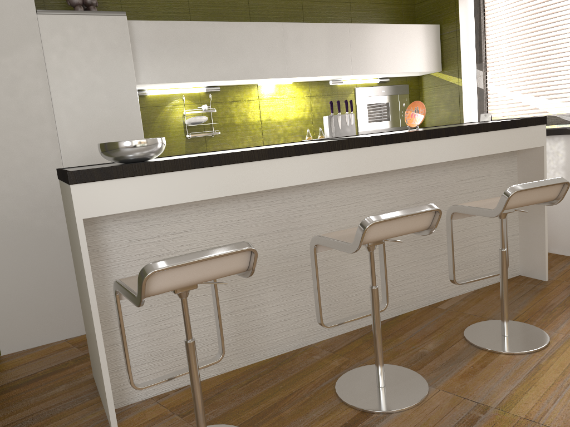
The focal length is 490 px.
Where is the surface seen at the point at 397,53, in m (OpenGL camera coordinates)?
(1.03, 1.46, -4.49)

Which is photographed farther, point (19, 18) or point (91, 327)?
point (19, 18)

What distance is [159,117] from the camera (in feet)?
12.7

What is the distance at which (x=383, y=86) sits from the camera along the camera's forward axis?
4.85 meters

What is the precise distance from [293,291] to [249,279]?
0.91 feet

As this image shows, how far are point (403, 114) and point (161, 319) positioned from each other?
352 cm

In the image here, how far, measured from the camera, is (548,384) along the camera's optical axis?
2.16 metres

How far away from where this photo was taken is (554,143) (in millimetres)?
3907

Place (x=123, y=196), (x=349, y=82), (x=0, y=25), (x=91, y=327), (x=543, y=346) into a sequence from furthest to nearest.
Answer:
(x=349, y=82) > (x=0, y=25) > (x=543, y=346) > (x=91, y=327) > (x=123, y=196)

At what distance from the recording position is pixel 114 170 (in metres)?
2.01

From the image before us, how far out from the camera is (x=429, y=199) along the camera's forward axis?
3.13 m

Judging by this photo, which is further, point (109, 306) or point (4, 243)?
point (4, 243)

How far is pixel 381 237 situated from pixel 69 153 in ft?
7.17

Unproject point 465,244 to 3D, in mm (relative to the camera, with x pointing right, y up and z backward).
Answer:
(1209, -207, -3315)

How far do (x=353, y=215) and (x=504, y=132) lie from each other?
1.14m

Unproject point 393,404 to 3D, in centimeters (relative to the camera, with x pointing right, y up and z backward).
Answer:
(46, -82, -211)

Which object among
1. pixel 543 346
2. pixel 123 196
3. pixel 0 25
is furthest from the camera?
pixel 0 25

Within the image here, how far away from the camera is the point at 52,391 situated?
2.56 m

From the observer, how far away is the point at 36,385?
2648 mm

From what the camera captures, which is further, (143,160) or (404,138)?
(404,138)

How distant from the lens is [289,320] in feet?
8.93

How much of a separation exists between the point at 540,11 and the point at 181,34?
2886 millimetres

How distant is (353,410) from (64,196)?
65.1 inches
